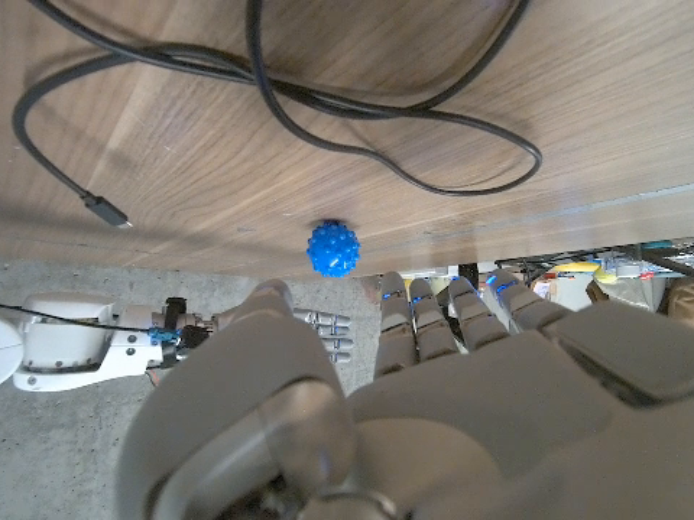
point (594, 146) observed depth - 19.7 cm
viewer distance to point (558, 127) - 17.9 cm
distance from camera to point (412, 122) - 18.1 cm
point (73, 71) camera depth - 14.7 cm
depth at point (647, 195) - 27.3 cm
